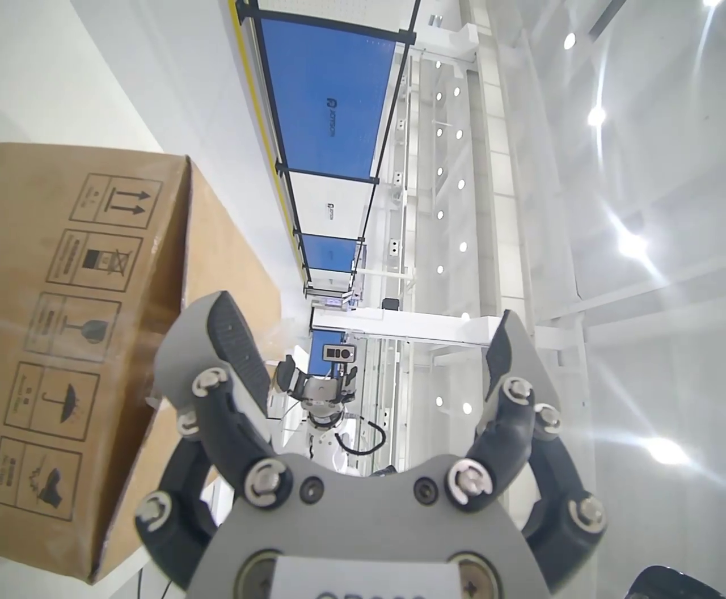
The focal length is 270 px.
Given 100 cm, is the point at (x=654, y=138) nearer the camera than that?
no
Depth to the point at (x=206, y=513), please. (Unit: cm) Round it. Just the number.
7
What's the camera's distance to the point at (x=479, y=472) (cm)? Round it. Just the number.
6
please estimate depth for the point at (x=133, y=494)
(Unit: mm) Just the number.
137
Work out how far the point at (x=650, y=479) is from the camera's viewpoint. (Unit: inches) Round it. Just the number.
118
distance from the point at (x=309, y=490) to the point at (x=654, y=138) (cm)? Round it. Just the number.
530
